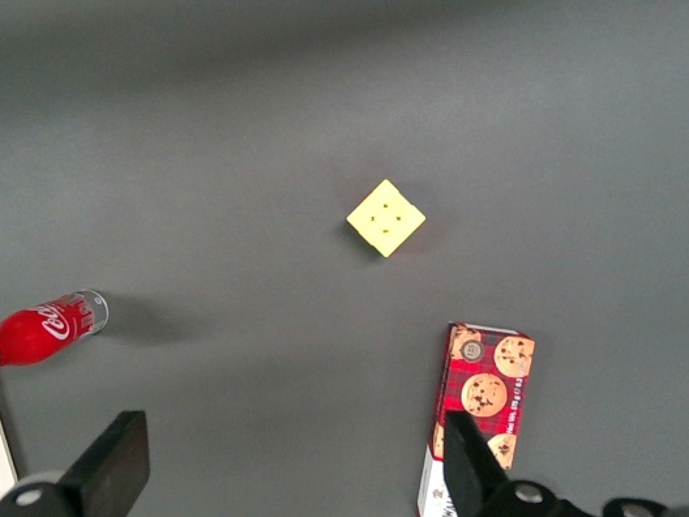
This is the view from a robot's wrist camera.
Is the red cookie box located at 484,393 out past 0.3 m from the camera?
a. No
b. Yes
b
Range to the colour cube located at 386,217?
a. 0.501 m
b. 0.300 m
a
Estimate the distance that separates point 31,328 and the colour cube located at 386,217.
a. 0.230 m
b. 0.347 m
b
